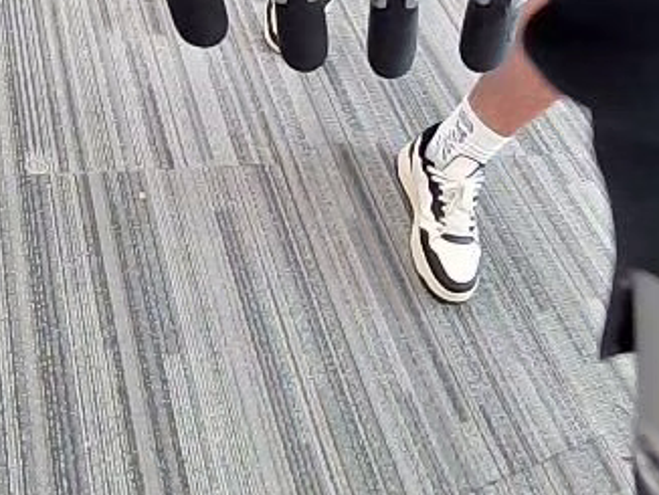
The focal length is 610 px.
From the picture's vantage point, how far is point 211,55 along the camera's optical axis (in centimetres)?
91.5

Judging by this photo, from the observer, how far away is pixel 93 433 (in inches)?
24.23

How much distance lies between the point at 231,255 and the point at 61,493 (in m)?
0.29

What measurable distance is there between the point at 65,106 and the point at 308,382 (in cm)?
45.6

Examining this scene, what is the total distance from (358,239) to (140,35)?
436mm

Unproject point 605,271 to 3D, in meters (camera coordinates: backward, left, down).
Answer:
(-1.002, -0.461, 0.038)

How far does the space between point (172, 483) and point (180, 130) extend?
0.43m

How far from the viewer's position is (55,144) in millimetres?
748

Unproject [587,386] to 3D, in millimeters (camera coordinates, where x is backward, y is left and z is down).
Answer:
(-853, -358, 190)

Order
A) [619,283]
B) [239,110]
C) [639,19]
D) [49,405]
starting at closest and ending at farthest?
[639,19]
[619,283]
[49,405]
[239,110]

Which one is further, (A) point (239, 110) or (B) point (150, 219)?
(A) point (239, 110)

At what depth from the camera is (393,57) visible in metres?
0.17

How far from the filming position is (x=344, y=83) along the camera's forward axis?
99.7cm

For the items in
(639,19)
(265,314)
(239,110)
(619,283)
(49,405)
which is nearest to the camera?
(639,19)

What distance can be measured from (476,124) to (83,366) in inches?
21.87

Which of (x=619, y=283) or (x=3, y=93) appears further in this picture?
(x=3, y=93)

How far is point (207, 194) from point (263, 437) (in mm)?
303

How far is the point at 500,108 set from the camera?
0.78 m

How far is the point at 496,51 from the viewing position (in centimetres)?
13.4

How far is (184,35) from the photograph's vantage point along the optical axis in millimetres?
164

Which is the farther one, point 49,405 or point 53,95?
point 53,95

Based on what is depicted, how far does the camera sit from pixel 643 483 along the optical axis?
7.3cm

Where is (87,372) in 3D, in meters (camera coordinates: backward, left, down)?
(-0.640, 0.236, 0.119)
